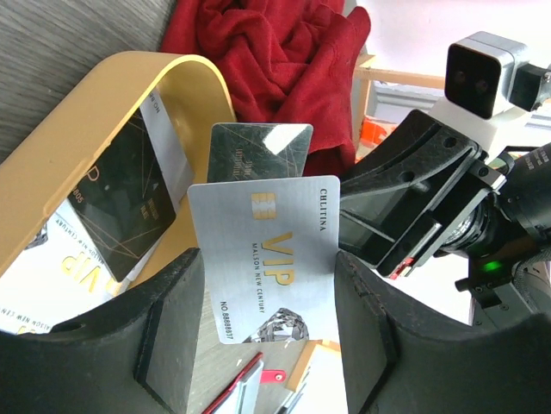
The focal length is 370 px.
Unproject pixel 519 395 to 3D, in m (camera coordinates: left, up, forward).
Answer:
(-0.027, -0.021, 0.041)

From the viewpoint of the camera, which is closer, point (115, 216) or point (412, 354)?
point (412, 354)

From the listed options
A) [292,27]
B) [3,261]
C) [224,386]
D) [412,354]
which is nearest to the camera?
[412,354]

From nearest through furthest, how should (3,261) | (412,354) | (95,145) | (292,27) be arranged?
(412,354) → (3,261) → (95,145) → (292,27)

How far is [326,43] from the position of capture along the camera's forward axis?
0.235 m

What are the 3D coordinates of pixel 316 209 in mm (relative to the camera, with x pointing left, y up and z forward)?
(-15, -1, 133)

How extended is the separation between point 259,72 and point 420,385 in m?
0.182

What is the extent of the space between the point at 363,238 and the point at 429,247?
41mm

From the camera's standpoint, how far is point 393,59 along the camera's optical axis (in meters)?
0.704

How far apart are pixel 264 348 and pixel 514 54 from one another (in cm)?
45.9

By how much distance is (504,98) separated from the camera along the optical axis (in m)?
0.225

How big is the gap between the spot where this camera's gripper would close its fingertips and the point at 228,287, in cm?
2.2

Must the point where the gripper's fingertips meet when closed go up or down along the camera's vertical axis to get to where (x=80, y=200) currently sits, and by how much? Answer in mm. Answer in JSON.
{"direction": "up", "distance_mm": 22}

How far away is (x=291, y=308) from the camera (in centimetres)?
15.9

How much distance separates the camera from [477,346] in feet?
0.147

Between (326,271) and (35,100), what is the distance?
135 mm

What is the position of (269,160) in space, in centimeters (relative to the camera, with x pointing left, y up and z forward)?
(0.3, 2.2, 17.6)

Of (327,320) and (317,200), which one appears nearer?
(317,200)

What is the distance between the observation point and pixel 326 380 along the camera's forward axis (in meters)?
0.963

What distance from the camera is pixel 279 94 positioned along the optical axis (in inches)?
8.45

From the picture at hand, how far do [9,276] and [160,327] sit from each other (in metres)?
0.088

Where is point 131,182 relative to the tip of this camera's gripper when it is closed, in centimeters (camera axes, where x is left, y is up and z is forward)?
(6.9, 3.1, 3.7)

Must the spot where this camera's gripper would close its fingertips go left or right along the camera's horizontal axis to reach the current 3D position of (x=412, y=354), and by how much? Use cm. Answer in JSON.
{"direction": "right", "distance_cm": 2.7}

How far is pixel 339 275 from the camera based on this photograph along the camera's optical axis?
0.128 m

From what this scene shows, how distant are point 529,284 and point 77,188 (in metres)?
0.323

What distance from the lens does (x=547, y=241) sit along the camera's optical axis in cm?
27.8

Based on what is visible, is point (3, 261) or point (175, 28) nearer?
point (3, 261)
